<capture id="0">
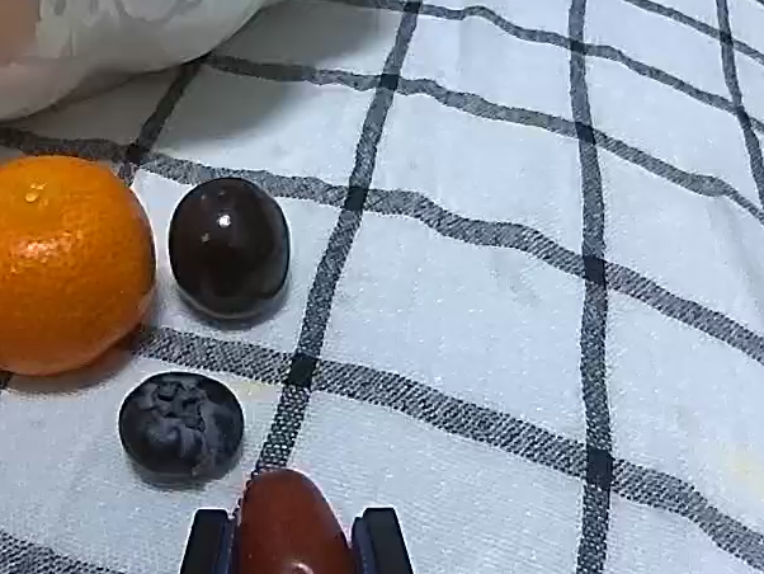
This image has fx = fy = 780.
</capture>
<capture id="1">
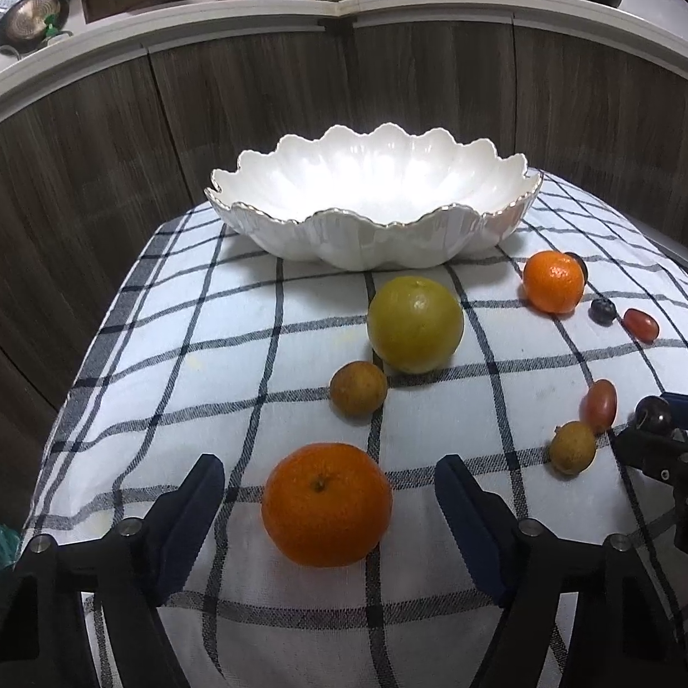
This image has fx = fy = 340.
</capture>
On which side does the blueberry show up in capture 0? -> left
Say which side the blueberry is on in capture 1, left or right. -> right
